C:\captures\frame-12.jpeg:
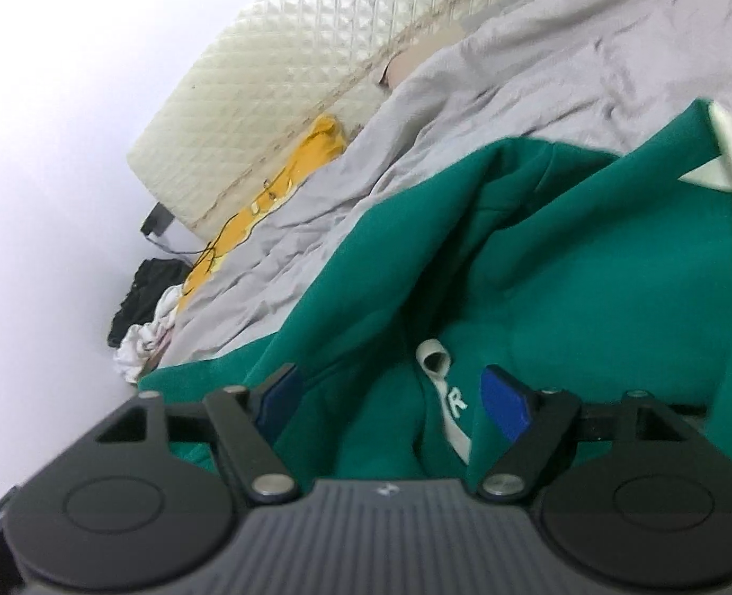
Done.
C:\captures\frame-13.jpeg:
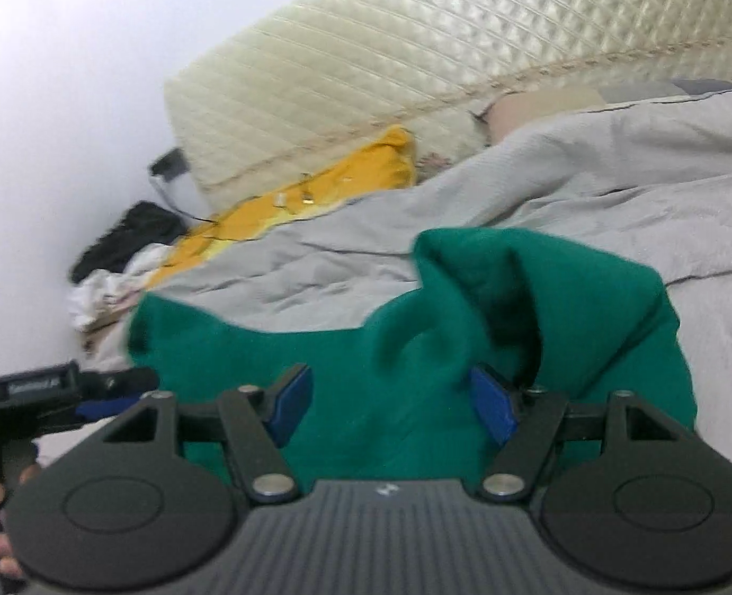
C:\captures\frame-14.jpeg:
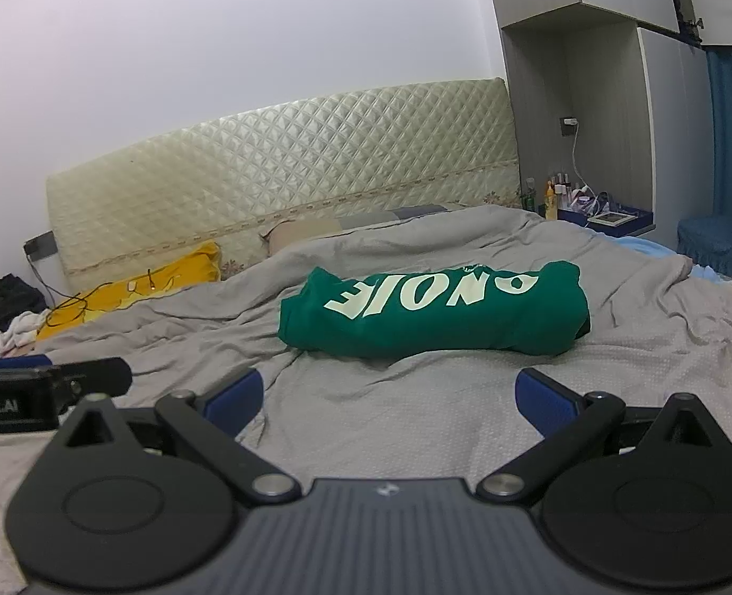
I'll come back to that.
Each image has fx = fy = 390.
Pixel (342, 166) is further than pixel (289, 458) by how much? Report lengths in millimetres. 765
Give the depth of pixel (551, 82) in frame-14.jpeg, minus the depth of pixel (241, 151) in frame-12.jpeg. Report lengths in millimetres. 341
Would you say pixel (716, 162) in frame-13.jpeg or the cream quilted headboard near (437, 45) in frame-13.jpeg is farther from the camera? cream quilted headboard near (437, 45) in frame-13.jpeg
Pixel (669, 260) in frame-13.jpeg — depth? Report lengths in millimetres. 285
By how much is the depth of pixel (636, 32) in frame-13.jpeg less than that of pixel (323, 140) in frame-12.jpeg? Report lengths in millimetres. 388
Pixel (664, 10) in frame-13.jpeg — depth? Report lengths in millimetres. 485
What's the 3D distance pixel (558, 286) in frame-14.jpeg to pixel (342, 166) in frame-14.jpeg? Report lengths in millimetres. 922
